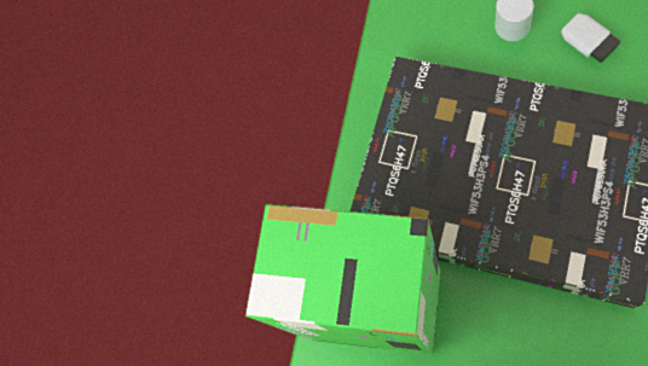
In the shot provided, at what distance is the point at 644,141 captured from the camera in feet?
1.505

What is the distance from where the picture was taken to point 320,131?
1.230 m

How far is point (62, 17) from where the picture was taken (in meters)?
1.421

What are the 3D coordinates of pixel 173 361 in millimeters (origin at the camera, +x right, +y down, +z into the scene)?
(-246, 294, 1159)

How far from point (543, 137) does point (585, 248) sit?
3.30 inches

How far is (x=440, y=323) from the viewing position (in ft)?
1.572

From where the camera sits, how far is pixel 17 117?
136.7 centimetres

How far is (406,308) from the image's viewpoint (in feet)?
1.089

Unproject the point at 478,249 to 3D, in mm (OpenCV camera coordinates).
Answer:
(106, 46, 461)

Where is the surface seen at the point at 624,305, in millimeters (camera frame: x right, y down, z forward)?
(205, 83, 452)

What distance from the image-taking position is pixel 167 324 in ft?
3.874

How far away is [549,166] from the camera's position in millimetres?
467

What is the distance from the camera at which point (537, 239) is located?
1.491 ft
